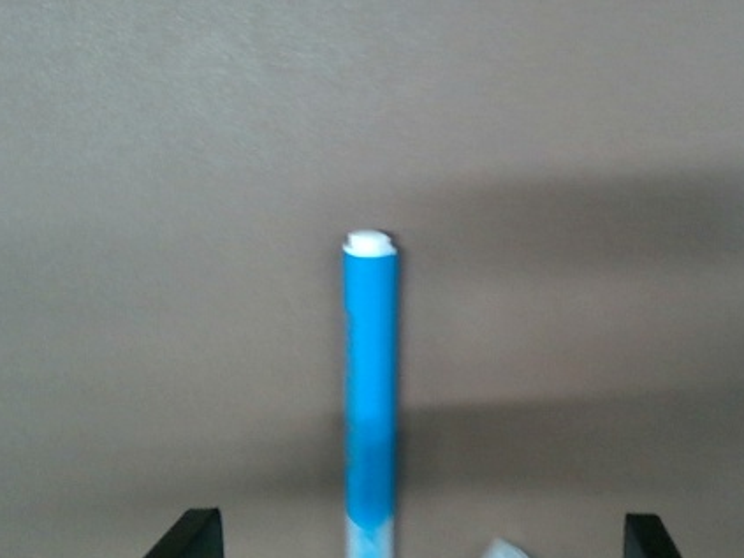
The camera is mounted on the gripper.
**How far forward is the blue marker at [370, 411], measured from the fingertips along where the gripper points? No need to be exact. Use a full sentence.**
Moving straight along its axis, the tool tip reaches the level of the blue marker at [370, 411] after 0.06 m.

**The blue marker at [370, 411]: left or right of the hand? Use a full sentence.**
The lateral correction needed for the blue marker at [370, 411] is to the left.

